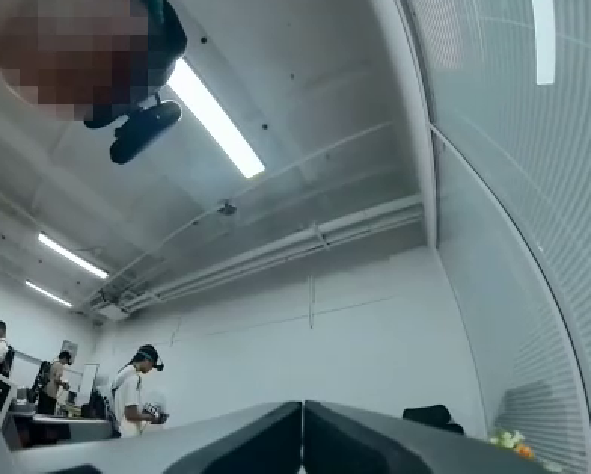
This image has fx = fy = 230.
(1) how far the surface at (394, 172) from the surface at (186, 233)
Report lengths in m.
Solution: 2.958m
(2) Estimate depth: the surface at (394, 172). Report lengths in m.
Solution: 2.522m
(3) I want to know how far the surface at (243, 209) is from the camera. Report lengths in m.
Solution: 3.084m
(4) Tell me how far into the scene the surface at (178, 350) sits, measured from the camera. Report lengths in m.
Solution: 2.766m
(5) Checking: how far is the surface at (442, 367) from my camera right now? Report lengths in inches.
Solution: 51.6in
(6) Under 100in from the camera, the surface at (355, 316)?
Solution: yes
